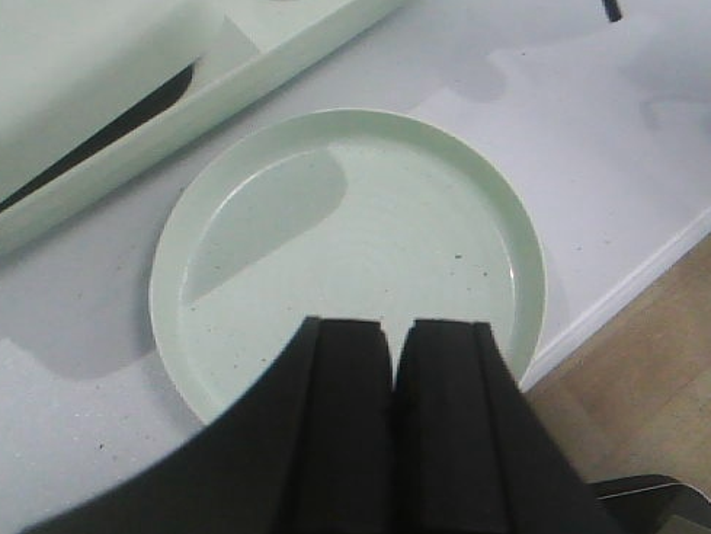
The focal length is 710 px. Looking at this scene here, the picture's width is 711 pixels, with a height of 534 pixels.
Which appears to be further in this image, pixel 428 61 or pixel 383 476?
pixel 428 61

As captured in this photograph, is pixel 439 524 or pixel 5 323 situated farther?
pixel 5 323

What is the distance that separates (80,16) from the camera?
0.280 meters

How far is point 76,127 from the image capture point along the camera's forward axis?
294 mm

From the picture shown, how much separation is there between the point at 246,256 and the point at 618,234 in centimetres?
19.2

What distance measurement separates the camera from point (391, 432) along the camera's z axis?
8.7 centimetres

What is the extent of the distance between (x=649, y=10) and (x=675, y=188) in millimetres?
127

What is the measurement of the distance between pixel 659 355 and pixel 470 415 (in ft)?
3.895

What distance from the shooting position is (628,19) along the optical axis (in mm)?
424

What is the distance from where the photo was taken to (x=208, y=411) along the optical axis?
0.317 m

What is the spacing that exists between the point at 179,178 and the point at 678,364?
101.7cm

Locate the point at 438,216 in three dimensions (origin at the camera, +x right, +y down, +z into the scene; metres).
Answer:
(0.043, -0.026, 0.364)

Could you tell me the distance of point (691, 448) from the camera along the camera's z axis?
1.100 m

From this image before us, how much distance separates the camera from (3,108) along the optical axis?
0.899ft

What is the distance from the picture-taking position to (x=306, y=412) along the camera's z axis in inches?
3.47

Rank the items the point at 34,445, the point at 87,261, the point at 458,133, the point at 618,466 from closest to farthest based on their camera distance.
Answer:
the point at 34,445 → the point at 87,261 → the point at 458,133 → the point at 618,466

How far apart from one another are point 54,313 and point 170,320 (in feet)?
0.192

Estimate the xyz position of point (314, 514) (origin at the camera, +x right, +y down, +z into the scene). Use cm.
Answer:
(-0.4, 2.4, 7.3)

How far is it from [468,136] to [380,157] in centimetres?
5.4

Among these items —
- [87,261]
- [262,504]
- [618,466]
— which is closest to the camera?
[262,504]

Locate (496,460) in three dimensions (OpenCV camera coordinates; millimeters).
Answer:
(15, 21, 79)

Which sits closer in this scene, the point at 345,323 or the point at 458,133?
the point at 345,323

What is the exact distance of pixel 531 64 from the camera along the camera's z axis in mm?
410
